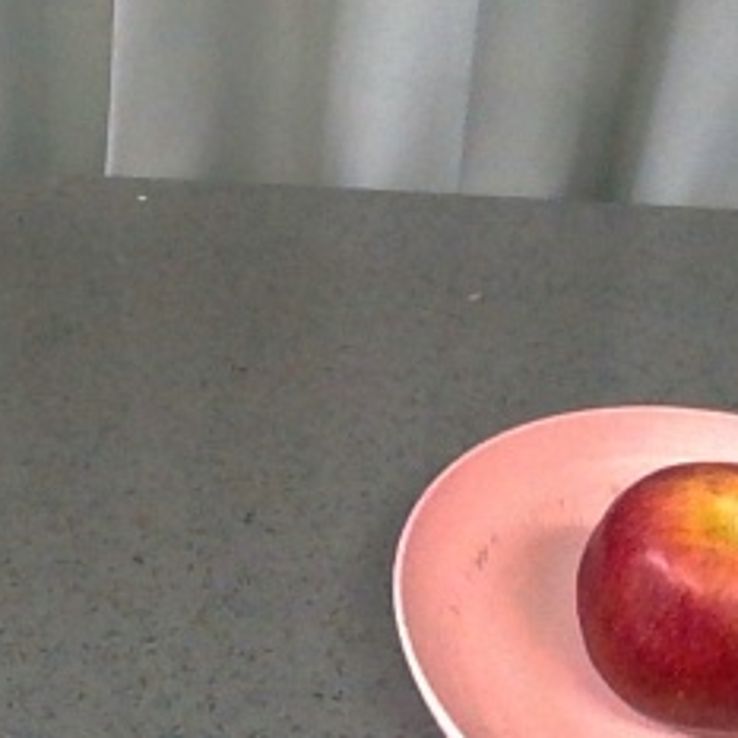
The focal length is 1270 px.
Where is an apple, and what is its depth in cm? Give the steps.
Position in the image: (717, 581)
Edge pixels: (715, 464), (715, 736)
Span in the image = 736 − 464 = 272 px
Physical span ≈ 8.1 cm
Distance = focal length × physical span / span in the image = 1270 × 8.1 / 272 = 37.8 cm
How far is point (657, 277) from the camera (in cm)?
65.5
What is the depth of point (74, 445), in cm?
52.2
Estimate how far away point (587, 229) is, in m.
0.705
